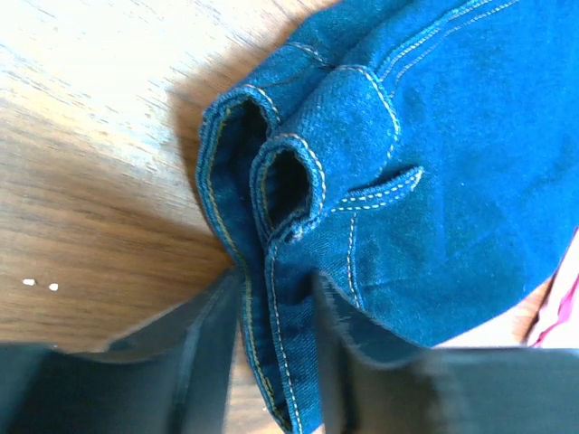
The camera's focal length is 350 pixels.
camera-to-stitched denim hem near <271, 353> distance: 0.155 m
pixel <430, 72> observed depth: 0.159 m
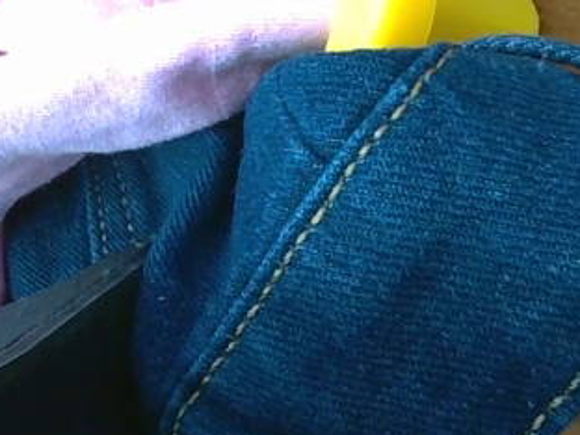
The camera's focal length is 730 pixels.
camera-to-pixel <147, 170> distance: 0.158 m
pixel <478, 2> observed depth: 0.137 m
